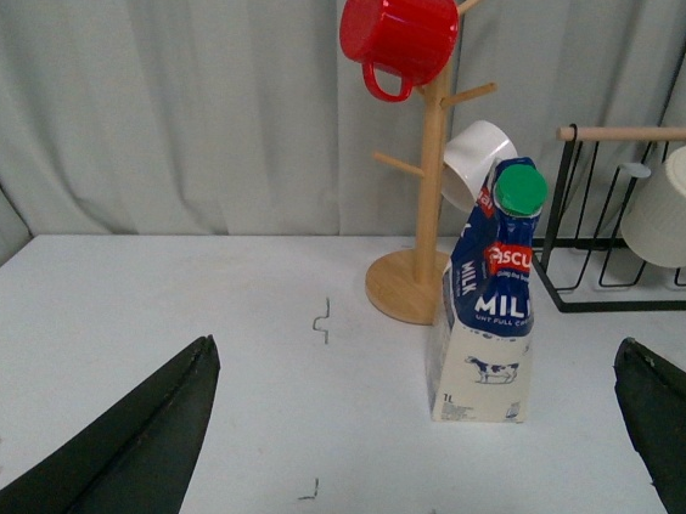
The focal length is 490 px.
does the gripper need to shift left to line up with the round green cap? no
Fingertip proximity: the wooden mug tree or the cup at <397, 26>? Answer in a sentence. It would be the cup.
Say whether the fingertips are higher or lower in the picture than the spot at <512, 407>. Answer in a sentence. The fingertips are higher in the picture.
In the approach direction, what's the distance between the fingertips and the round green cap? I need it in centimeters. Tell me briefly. Estimated 19.3 cm.
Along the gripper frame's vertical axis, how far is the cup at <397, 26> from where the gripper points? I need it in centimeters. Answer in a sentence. It's 2.8 cm up.
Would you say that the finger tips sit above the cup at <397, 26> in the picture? No.
